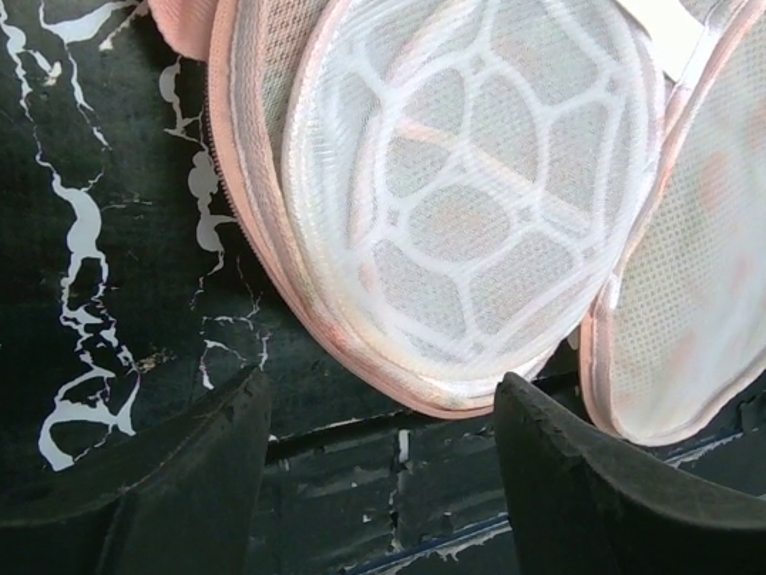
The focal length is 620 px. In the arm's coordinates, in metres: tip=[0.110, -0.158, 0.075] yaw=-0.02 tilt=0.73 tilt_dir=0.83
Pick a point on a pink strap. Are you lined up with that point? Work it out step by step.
Pink strap: at (180, 4)
Where the gripper would land if lowered straight down: (330, 343)
Error right in the image: about -0.027 m
Error up in the image: about 0.086 m
Image right, in the arm's axes = (cos(yaw), sin(yaw)) = (cos(-0.02), sin(-0.02)) = (1.000, -0.020)
Image up, in the arm's axes = (-sin(yaw), cos(yaw)) = (0.020, 1.000)
Move = error right * image right + error up * image up = -0.027 * (1.000, -0.020) + 0.086 * (0.020, 1.000) = (-0.025, 0.087) m
Goal = tip + move = (0.110, -0.158) + (-0.025, 0.087) = (0.085, -0.071) m
Distance to move = sqrt((-0.025)^2 + 0.087^2) = 0.091 m
Lined up (within 0.02 m)? 0.091 >= 0.02, so no
